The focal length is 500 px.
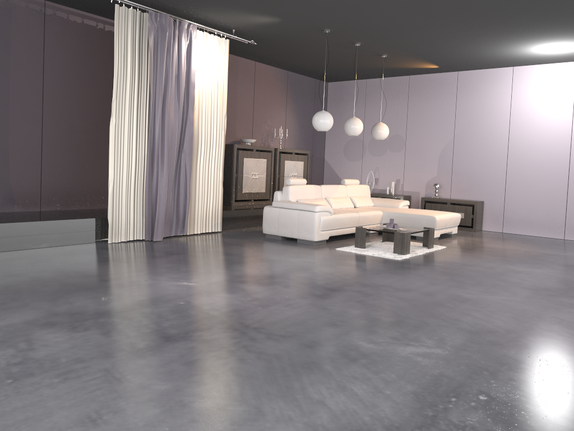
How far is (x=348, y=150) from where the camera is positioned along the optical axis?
36.4 feet

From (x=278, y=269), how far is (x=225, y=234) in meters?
2.44

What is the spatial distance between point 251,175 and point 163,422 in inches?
281

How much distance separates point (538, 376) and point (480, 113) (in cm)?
753

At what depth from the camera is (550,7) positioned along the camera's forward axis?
18.8 feet

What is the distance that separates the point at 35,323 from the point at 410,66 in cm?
800

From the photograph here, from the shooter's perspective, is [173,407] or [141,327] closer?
[173,407]

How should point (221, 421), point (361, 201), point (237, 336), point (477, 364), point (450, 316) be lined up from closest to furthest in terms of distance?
point (221, 421), point (477, 364), point (237, 336), point (450, 316), point (361, 201)

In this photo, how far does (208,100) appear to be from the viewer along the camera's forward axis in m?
7.09

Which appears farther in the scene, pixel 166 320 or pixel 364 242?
pixel 364 242

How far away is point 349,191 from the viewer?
836 cm

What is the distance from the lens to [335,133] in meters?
11.3

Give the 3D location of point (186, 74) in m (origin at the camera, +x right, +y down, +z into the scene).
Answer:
(-1.34, -1.54, 6.62)

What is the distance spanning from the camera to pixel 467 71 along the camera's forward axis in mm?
9431

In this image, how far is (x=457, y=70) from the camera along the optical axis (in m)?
9.45

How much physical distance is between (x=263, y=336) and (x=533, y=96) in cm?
773

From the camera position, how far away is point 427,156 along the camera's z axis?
995cm

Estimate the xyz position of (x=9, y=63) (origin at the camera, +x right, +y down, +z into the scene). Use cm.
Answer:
(-338, -155, 606)

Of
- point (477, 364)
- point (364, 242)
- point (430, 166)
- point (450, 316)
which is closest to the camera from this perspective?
point (477, 364)

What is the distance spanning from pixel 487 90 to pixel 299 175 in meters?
3.89

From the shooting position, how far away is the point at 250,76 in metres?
9.38

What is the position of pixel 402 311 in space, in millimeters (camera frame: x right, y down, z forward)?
(841, 881, 3627)
